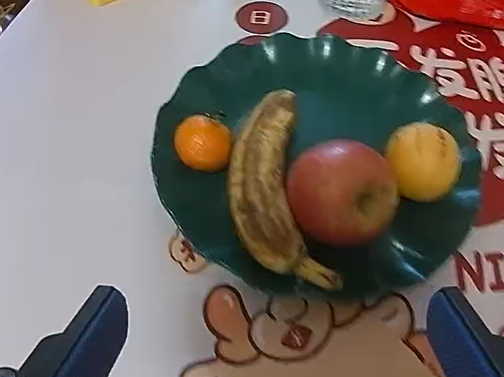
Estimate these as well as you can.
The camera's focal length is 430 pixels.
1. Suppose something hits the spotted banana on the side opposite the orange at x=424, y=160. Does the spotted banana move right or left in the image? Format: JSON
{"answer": "right"}
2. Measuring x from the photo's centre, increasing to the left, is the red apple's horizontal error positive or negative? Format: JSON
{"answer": "negative"}
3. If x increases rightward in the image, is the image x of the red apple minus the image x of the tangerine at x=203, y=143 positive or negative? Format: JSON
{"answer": "positive"}
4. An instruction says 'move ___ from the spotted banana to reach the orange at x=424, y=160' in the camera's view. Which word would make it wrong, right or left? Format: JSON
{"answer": "left"}
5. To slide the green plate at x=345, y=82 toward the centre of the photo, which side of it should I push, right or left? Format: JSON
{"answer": "right"}
